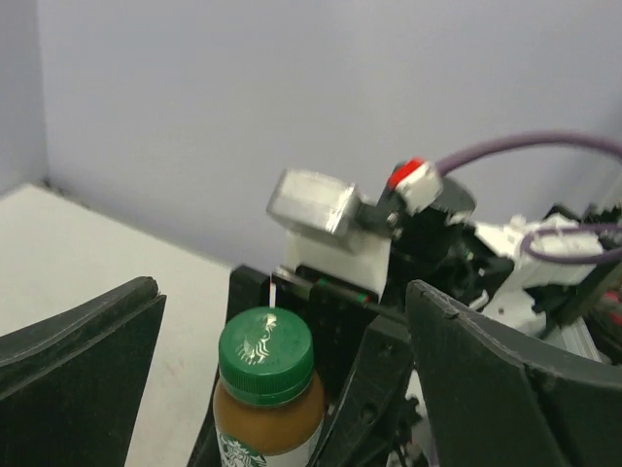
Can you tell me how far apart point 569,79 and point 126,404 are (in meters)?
0.681

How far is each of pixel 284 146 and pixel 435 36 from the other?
11.36 inches

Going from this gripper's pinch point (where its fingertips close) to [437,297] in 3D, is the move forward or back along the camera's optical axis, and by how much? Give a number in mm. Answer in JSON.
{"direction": "back", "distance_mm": 29}

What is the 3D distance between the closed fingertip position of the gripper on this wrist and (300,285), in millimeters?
82

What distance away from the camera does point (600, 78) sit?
58.4 cm

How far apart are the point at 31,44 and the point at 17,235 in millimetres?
343

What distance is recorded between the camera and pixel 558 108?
61.2 centimetres

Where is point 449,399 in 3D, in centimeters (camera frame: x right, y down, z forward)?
(3.5, 4.2, 10.6)

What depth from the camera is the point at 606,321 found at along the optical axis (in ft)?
4.118

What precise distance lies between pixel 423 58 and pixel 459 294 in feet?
1.421

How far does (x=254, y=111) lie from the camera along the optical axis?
713 millimetres

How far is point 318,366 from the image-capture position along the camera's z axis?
0.782ft

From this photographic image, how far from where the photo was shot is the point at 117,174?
85.2cm

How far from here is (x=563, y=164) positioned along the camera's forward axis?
0.681 metres

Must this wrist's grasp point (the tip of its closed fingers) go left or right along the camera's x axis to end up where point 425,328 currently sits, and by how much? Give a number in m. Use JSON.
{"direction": "right", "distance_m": 0.045}

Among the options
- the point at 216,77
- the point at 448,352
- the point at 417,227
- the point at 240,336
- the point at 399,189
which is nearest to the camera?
the point at 448,352

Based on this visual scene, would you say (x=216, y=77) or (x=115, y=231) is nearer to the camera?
(x=216, y=77)

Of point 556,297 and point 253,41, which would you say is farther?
point 253,41

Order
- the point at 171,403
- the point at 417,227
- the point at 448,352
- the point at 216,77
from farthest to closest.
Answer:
the point at 216,77 → the point at 171,403 → the point at 417,227 → the point at 448,352

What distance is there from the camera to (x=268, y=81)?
68.2 cm

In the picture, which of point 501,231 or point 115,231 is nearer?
point 501,231

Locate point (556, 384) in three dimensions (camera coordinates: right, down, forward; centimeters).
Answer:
(3.6, 2.2, 6.3)

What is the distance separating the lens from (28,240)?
0.729 meters

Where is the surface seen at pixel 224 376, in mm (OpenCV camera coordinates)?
(-34, 56, 164)

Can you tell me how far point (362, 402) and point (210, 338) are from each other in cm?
52.9

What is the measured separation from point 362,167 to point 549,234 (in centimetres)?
35.3

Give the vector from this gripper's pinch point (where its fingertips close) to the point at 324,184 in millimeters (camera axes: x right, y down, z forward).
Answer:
(17, -42, 50)
